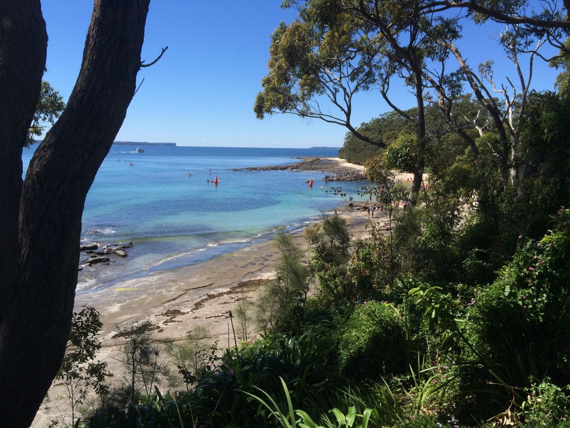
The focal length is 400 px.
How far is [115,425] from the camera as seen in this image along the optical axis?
10.9 ft

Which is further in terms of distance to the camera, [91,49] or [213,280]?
[213,280]

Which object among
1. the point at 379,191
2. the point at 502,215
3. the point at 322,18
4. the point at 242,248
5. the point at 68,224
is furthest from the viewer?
the point at 242,248

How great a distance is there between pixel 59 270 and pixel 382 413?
2883 millimetres

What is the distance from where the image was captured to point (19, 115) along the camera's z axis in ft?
11.2

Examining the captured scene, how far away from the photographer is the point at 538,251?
352cm

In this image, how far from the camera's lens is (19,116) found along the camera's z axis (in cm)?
342

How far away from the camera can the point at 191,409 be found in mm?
3262

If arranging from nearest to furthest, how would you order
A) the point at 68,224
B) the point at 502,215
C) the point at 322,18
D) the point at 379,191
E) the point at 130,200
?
the point at 68,224 < the point at 502,215 < the point at 379,191 < the point at 322,18 < the point at 130,200

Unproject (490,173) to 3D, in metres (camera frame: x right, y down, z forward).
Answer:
(3.54, -0.69, 6.89)

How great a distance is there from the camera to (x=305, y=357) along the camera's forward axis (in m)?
4.24

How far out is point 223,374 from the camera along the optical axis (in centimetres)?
397

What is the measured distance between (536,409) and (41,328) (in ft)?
12.3

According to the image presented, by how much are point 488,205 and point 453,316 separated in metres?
3.45

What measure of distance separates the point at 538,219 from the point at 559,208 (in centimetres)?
38

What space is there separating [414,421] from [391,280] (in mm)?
4793

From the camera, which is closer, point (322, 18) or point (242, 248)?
point (322, 18)

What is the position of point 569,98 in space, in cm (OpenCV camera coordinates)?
(428, -173, 603)

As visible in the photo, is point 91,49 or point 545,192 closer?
point 91,49

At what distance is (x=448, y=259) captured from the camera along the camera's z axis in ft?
20.0

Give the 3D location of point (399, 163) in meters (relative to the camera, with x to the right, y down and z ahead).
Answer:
(2.44, -1.06, 8.51)

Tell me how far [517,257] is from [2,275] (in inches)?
173

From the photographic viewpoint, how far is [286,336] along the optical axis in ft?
16.4
